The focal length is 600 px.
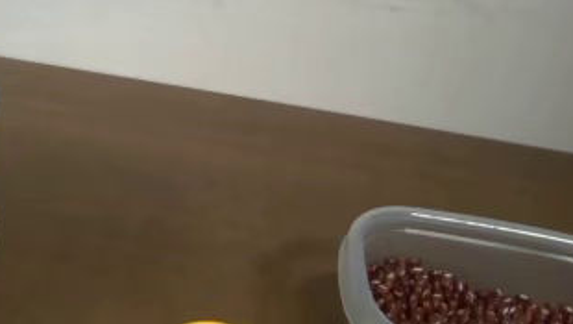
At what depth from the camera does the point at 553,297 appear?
0.355m

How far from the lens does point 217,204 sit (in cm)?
44.7

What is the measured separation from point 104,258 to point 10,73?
30.8 cm

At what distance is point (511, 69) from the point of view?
0.612 m

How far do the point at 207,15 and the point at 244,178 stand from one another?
7.63 inches

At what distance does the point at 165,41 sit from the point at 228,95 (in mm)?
85

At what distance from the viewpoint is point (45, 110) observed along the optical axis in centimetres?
52.4

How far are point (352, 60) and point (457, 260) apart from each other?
30.4 cm

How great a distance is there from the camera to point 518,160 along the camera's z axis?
2.018 ft

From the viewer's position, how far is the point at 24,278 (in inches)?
13.29

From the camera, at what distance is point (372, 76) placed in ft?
2.026

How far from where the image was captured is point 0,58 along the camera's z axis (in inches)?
23.80

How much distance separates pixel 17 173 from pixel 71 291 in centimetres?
13.8

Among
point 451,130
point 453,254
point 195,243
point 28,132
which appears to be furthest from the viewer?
point 451,130

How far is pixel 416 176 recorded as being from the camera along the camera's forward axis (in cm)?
54.6

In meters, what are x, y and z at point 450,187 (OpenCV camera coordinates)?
(0.135, 0.022, 0.540)

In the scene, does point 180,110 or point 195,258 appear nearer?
point 195,258

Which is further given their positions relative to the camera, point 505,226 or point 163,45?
point 163,45

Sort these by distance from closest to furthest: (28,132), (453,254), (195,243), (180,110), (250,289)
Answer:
(453,254) < (250,289) < (195,243) < (28,132) < (180,110)

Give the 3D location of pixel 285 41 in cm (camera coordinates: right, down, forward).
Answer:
(-0.3, -11.9, 60.1)

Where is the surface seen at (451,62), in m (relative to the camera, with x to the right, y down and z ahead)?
(0.154, -0.096, 0.609)

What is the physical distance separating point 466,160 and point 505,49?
0.363 ft

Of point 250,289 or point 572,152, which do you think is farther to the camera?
point 572,152
